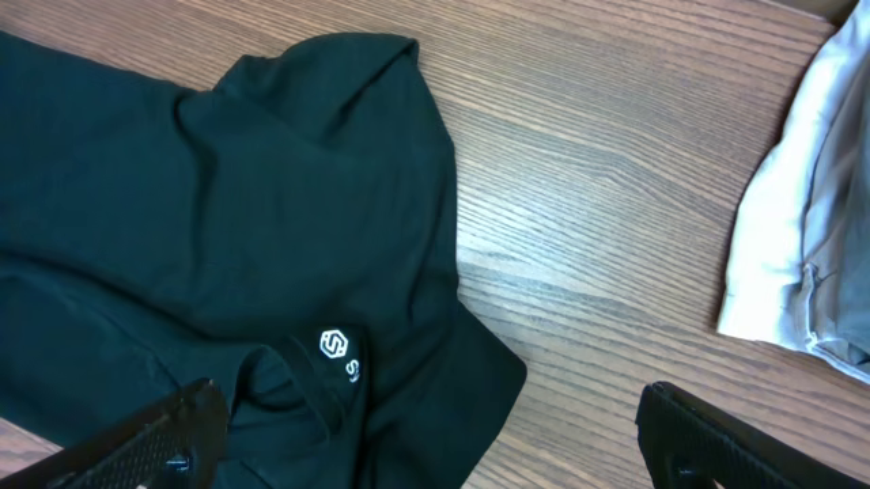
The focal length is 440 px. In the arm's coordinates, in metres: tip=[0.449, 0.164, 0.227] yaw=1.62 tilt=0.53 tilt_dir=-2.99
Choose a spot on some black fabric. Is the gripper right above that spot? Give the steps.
Black fabric: pixel (227, 216)
Spot straight below the gripper: (450, 322)
Gap right in the image ≈ -0.175 m
Gap up in the image ≈ 0.080 m
Image right, in the arm's axes = (cos(yaw), sin(yaw)) = (cos(1.62), sin(1.62)) = (-0.049, 0.999)
Image up, in the arm's axes = (-sin(yaw), cos(yaw)) = (-0.999, -0.049)
Move = gap right * image right + gap up * image up = -0.175 * (-0.049, 0.999) + 0.080 * (-0.999, -0.049) = (-0.071, -0.179) m
New position = tip + move = (0.449, 0.164) + (-0.071, -0.179) = (0.378, -0.015) m
Length of the move = sqrt((-0.071)^2 + (-0.179)^2) = 0.193 m
Lined up (within 0.02 m)? 0.193 >= 0.02, so no
